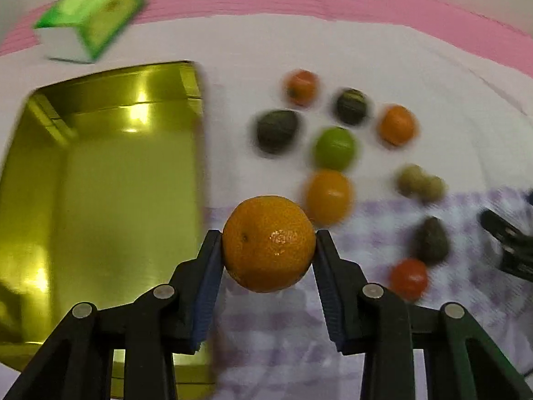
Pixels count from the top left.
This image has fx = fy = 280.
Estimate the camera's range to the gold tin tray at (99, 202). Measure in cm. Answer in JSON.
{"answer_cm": 19.6}

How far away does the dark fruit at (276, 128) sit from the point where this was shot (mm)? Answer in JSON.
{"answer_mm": 210}

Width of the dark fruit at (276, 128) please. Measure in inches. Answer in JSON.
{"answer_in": 1.2}

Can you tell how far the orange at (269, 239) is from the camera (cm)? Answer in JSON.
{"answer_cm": 10.0}

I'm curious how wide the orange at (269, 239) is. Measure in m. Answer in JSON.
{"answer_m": 0.036}

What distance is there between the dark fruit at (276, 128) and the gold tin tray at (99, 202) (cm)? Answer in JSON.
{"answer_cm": 15.4}

